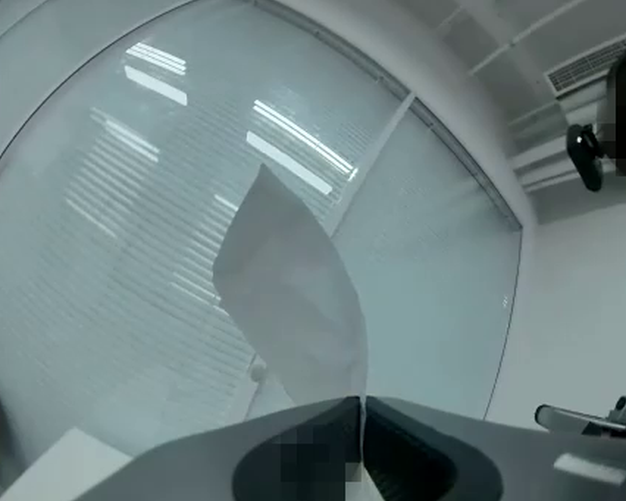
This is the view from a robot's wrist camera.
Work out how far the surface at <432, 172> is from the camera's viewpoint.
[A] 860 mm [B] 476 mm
A
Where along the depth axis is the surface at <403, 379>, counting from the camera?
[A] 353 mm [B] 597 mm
B
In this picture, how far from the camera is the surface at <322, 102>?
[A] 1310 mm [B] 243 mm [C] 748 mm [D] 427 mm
C
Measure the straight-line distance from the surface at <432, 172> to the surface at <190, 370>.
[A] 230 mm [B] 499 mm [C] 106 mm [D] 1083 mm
D
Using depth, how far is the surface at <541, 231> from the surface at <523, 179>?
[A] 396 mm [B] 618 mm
A
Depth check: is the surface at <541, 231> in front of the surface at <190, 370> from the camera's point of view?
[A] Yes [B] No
B
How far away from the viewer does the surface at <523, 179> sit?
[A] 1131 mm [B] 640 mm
A
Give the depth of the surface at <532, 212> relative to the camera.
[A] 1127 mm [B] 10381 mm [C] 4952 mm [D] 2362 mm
A
